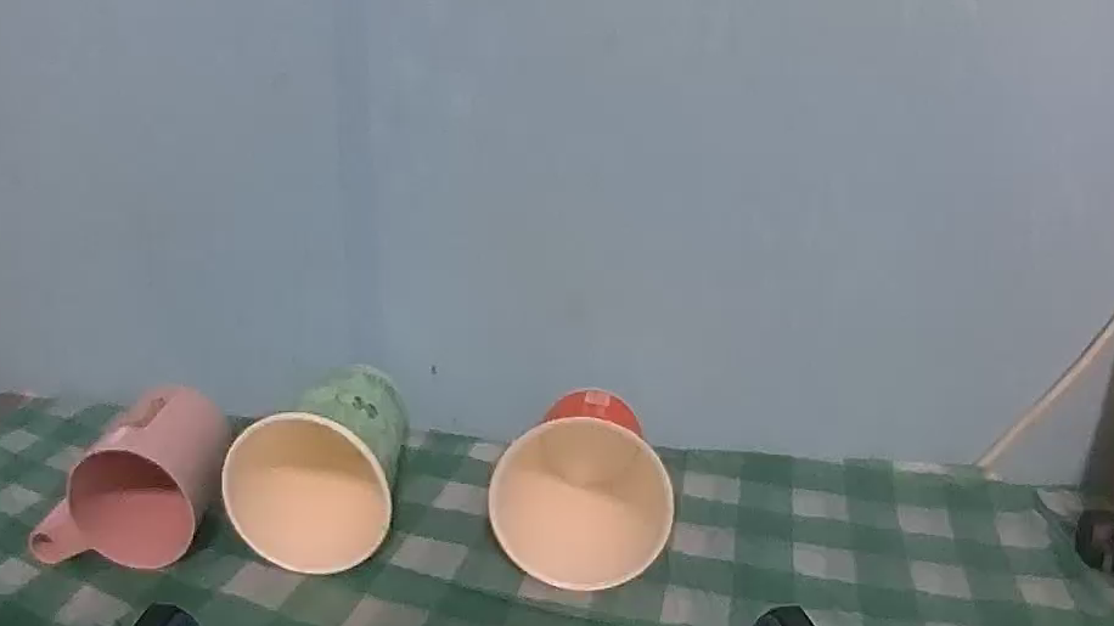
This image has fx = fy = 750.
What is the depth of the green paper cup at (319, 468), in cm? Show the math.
Actual size ≈ 8.4 cm
Edge pixels: (285, 410), (371, 555)
Size in pixels = √((371 − 285)² + (555 − 410)²) = 169 px
Depth = focal length × actual size ÷ size in pixels = 750 × 8.4 ÷ 169 = 37.3 cm
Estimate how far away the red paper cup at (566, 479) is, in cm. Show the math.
Actual size ≈ 9.1 cm
Edge pixels: (523, 432), (646, 569)
Size in pixels = √((646 − 523)² + (569 − 432)²) = 184 px
Depth = focal length × actual size ÷ size in pixels = 750 × 9.1 ÷ 184 = 37.1 cm
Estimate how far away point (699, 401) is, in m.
0.47
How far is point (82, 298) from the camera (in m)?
0.54
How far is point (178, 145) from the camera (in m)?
0.46
